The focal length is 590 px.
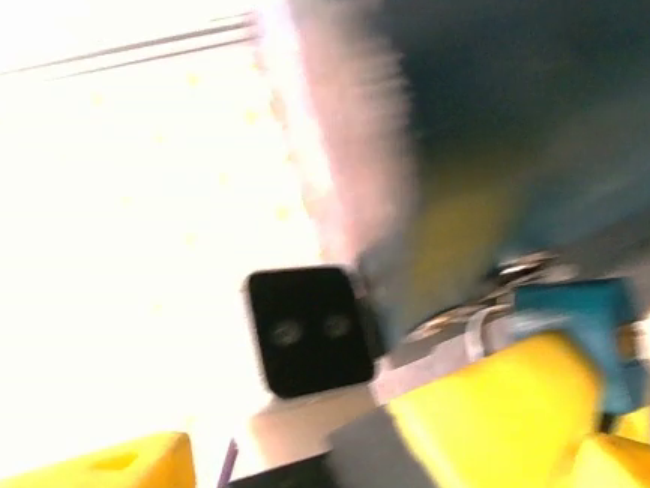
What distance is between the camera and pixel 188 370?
0.732 m

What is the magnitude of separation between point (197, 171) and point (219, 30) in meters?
0.196

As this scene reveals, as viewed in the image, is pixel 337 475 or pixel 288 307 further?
pixel 288 307

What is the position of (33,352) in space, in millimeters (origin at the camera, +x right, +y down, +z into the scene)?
(-337, 126, 718)

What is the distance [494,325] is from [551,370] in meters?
0.023

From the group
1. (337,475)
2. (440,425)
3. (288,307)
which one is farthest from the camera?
(288,307)

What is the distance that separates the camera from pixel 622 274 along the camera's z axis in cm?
17.8

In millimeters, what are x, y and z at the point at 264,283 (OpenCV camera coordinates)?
(-18, 12, 185)

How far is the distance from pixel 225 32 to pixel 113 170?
0.237 meters

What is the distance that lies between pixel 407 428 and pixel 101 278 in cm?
69.0

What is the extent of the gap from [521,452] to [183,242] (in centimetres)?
69.7

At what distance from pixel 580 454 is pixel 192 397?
0.683 m

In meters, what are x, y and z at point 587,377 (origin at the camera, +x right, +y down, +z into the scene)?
(0.048, 0.025, 0.104)

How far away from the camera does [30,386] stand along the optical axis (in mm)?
710

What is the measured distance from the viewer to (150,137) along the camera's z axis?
79.1 cm

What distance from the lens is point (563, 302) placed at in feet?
0.359

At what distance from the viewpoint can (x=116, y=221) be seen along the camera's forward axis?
762 mm

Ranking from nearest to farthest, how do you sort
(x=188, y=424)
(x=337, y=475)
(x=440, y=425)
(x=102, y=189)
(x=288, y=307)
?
(x=440, y=425)
(x=337, y=475)
(x=288, y=307)
(x=188, y=424)
(x=102, y=189)

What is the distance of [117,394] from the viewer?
71.7cm

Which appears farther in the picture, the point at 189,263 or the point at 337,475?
the point at 189,263

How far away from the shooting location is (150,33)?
0.792m

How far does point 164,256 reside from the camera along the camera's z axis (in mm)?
759

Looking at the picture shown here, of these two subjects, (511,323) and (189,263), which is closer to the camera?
(511,323)
